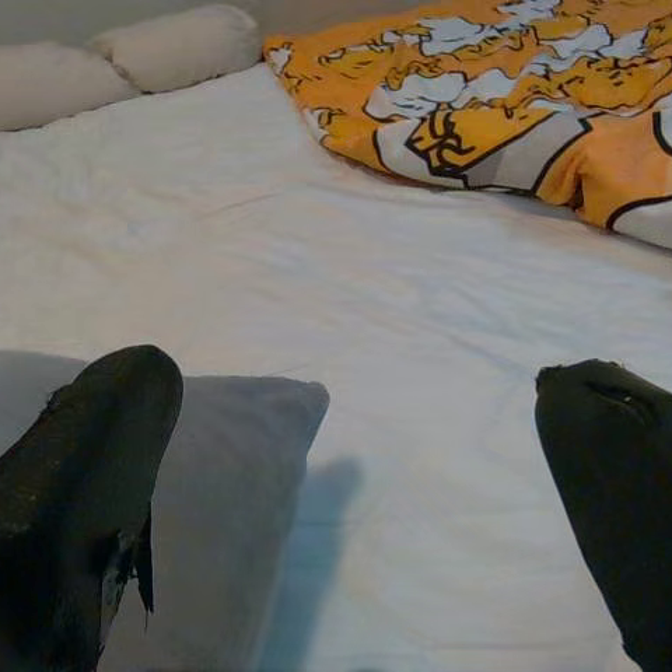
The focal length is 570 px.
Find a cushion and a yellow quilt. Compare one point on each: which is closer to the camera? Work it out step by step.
Cushion: at (168, 52), depth ≈ 97.3 cm
Yellow quilt: at (622, 139), depth ≈ 44.0 cm
Comparison: 44.0 < 97.3
Closer: yellow quilt
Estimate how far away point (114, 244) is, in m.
0.59
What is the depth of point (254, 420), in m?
0.24
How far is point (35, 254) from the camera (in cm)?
60.7
